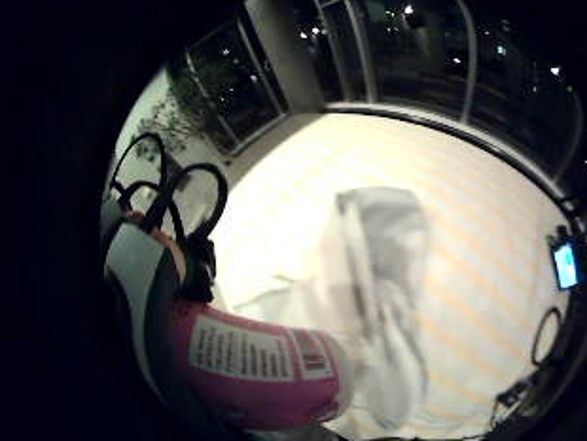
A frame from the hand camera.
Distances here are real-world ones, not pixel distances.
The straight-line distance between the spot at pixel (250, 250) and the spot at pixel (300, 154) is 0.393 meters.
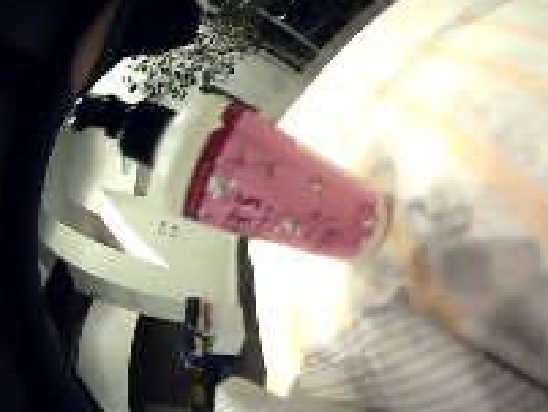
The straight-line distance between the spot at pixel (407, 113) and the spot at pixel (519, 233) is 0.136 meters.
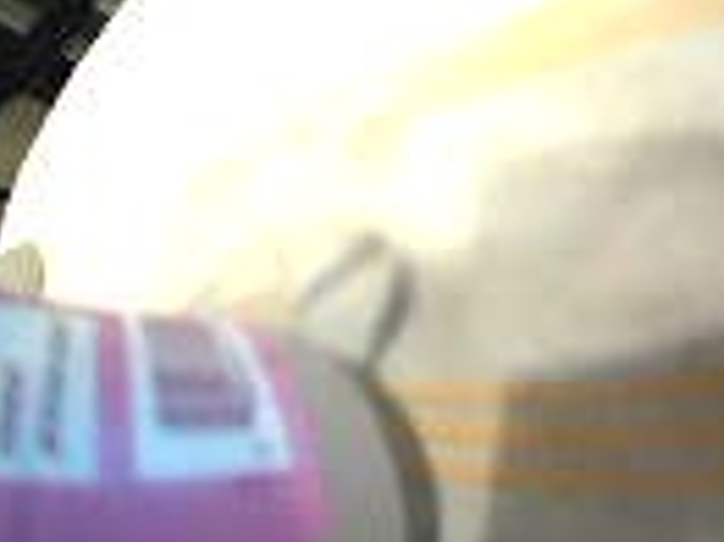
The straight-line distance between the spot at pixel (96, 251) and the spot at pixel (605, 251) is 0.221 meters.
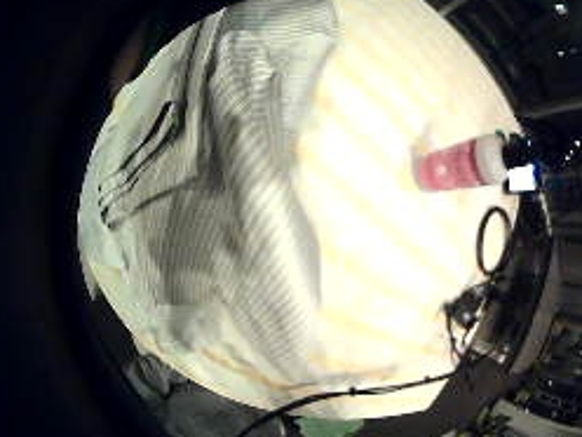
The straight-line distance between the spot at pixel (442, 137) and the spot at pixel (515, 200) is 0.288 meters.
